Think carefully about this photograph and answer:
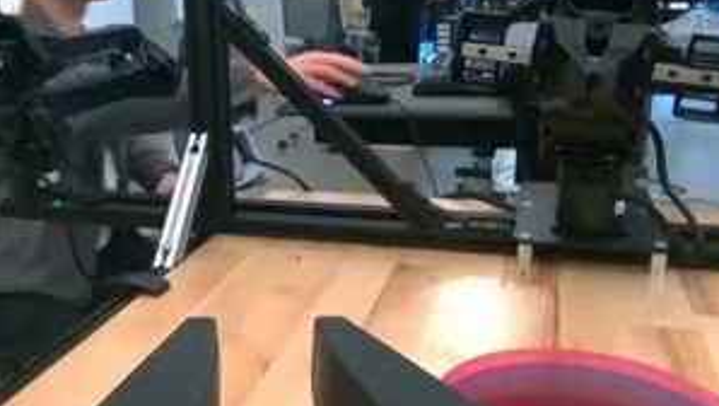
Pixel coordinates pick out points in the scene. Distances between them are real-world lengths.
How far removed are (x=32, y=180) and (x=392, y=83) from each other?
2.174 ft

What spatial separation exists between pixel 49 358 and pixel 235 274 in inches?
8.21

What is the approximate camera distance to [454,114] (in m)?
1.215

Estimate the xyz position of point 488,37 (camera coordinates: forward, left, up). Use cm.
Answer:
(60.6, -9.0, 12.1)

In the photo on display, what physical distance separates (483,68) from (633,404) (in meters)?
0.306

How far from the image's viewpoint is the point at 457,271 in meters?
0.720

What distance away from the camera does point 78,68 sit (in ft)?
3.066

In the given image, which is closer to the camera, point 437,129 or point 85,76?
point 85,76

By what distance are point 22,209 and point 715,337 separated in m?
0.695

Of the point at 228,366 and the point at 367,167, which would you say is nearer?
the point at 228,366

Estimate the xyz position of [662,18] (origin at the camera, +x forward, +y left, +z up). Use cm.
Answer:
(60.6, -20.8, 13.0)

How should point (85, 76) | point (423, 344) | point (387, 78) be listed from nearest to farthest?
point (423, 344) → point (85, 76) → point (387, 78)

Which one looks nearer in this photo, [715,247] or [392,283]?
[392,283]

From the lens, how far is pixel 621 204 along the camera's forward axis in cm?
77.4

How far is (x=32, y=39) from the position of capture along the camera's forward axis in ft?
2.836

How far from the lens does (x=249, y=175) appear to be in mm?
865

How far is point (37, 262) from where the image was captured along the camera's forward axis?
3.010 ft

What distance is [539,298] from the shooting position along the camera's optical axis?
2.202 ft

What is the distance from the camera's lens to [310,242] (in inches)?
31.25

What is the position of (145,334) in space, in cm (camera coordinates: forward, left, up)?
(57.5, 16.2, -10.0)

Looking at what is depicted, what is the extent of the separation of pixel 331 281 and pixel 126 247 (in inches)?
12.63

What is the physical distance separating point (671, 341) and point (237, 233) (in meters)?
0.411

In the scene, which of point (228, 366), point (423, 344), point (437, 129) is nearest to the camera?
point (228, 366)
